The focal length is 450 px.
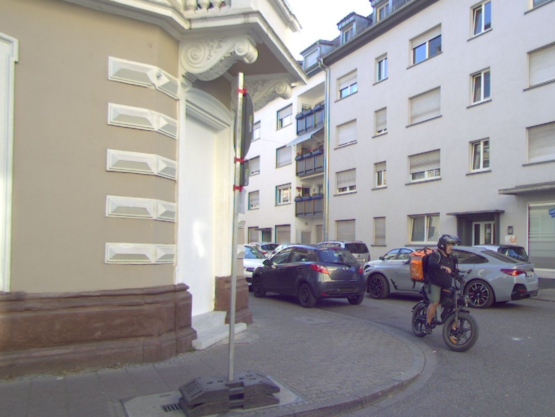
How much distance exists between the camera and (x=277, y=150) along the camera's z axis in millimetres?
34887

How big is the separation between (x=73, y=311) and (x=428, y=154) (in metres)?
18.0

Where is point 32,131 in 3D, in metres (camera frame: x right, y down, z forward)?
(-2.69, -0.80, 5.55)

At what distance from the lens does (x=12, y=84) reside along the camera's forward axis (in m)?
5.49

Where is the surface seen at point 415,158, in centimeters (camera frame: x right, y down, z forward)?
(664, -233, 2135)

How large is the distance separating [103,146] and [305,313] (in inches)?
203

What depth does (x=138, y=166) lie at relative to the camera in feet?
19.6

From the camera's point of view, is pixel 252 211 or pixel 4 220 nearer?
pixel 4 220

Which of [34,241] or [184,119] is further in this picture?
[184,119]

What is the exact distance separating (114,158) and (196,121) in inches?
80.2

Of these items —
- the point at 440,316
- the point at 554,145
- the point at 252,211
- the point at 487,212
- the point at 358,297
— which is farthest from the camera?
the point at 252,211

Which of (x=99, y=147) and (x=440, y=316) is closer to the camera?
(x=99, y=147)

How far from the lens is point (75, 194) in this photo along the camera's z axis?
569cm

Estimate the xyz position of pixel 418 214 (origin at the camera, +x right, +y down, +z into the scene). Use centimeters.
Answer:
(686, 29, 2135)

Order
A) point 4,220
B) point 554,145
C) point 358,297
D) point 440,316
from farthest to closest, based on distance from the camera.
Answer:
point 554,145 > point 358,297 > point 440,316 > point 4,220

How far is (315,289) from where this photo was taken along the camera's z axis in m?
10.5

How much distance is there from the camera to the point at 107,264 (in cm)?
578

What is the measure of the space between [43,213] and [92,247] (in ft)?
2.04

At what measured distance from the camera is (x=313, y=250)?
1080 cm

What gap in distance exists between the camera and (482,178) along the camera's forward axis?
57.2 ft

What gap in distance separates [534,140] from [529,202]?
217 centimetres

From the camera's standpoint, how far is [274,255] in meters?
12.5

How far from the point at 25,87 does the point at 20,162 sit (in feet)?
2.67
